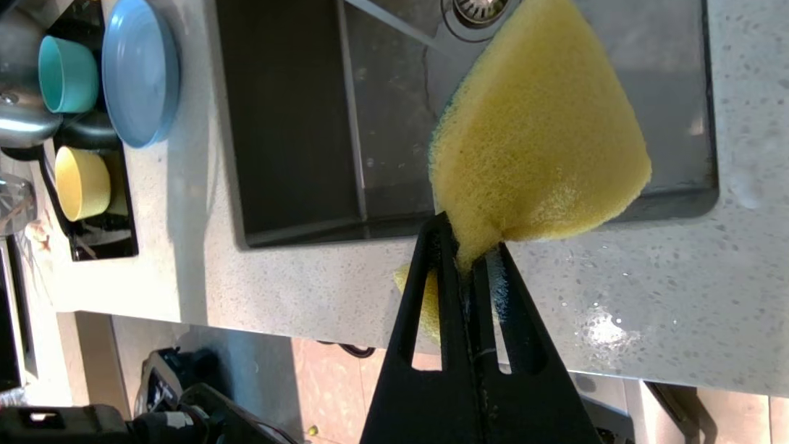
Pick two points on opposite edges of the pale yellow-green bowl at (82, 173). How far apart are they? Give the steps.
Physical size ≈ 11.1 cm
Opposite edges: (80, 150), (86, 217)
Size in pixels = sqrt((86 - 80)^2 + (217 - 150)^2) = 67 px
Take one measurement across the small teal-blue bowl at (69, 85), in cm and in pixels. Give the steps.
Physical size ≈ 11.2 cm
Opposite edges: (69, 40), (69, 112)
Size in pixels = 112 - 40 = 72 px
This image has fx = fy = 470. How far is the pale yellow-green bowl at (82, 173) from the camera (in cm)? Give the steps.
Distance from the camera = focal length * physical size / size in pixels = 470 * 11.1 / 67 = 77.9 cm
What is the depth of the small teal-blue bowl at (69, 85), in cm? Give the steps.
Distance from the camera = focal length * physical size / size in pixels = 470 * 11.2 / 72 = 73.1 cm
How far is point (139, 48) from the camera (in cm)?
67.1
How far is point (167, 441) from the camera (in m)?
0.633
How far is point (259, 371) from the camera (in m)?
2.308
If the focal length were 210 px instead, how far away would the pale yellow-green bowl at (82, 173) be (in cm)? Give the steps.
Distance from the camera = focal length * physical size / size in pixels = 210 * 11.1 / 67 = 34.8 cm
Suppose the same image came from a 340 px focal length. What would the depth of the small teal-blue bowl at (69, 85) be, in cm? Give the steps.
Distance from the camera = focal length * physical size / size in pixels = 340 * 11.2 / 72 = 52.9 cm
